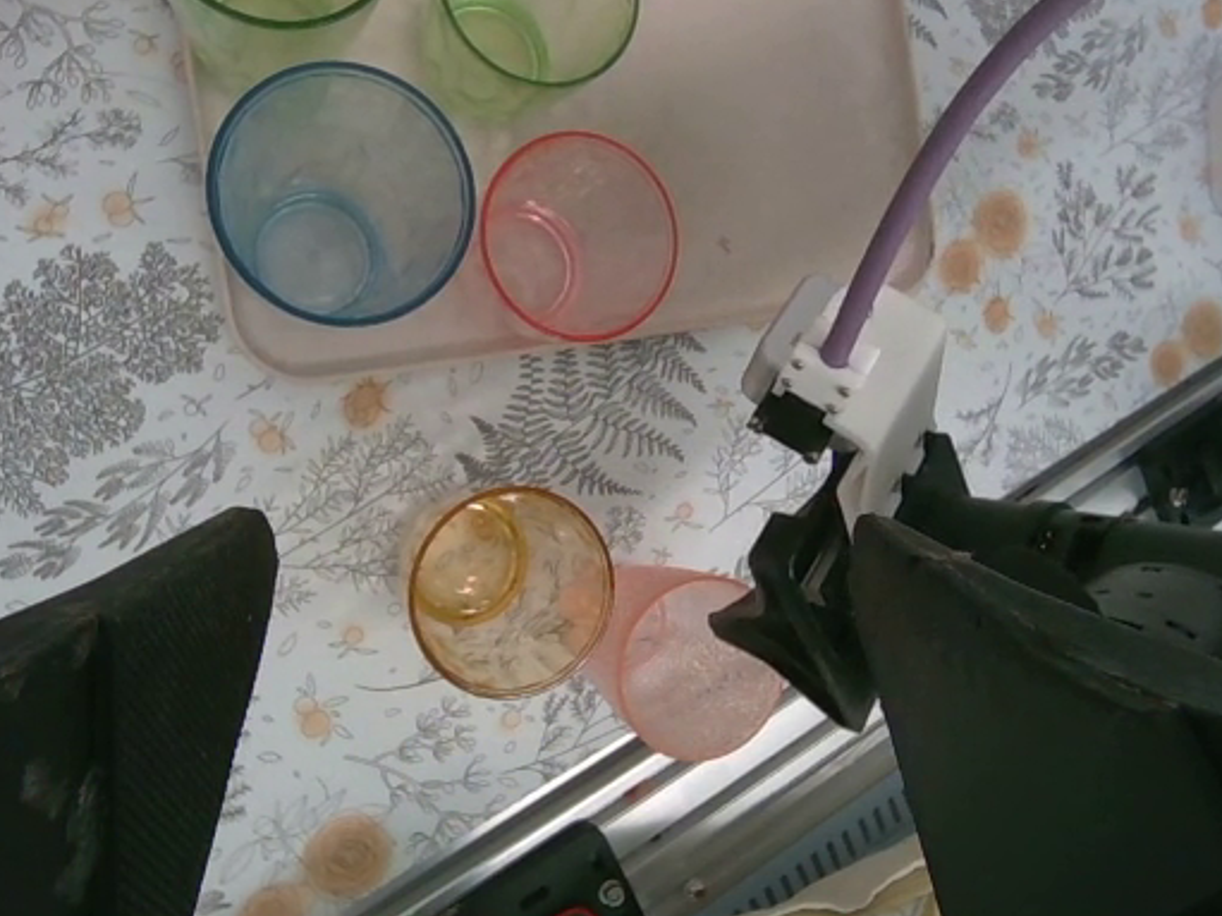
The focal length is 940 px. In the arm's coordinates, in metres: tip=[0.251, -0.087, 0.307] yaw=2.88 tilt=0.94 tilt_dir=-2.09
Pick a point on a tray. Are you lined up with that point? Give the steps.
Tray: pixel (764, 82)
Where the gripper would land if lowered vertically: (361, 469)
Error right in the picture ≈ 0.212 m
Error up in the picture ≈ 0.204 m
Picture right, in the arm's axes = (cos(yaw), sin(yaw)) = (cos(2.88), sin(2.88)) = (-0.966, 0.259)
Picture up, in the arm's axes = (-sin(yaw), cos(yaw)) = (-0.259, -0.966)
Move = error right × picture right + error up × picture up = 0.212 × (-0.966, 0.259) + 0.204 × (-0.259, -0.966) = (-0.258, -0.142) m
New position = tip + move = (0.251, -0.087) + (-0.258, -0.142) = (-0.007, -0.229) m
Distance to move = √((-0.258)² + (-0.142)²) = 0.294 m
Lined up (within 0.02 m)? 0.294 ≥ 0.02, so no
